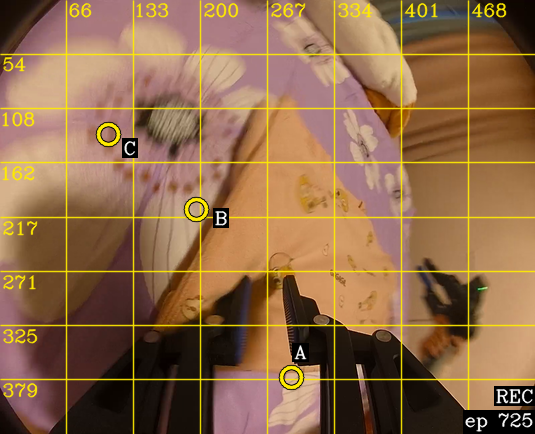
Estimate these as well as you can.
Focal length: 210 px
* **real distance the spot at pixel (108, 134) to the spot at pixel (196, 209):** 76 mm
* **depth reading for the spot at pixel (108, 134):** 87 mm
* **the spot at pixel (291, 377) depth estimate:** 154 mm
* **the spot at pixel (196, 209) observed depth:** 124 mm
